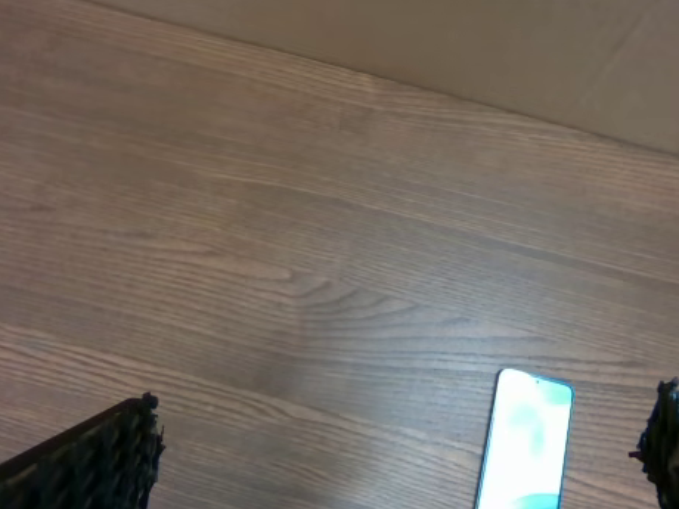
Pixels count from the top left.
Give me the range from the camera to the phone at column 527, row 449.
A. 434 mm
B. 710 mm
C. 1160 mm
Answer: A
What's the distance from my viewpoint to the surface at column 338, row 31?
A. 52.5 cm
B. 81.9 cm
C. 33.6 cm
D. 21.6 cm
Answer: A
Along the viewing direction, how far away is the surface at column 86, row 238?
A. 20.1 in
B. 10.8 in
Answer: A
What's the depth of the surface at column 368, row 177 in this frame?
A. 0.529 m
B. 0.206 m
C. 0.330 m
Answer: A
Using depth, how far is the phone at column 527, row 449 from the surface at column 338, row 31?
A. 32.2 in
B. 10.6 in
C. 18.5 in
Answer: C
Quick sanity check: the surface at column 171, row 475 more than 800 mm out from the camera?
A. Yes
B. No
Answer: B
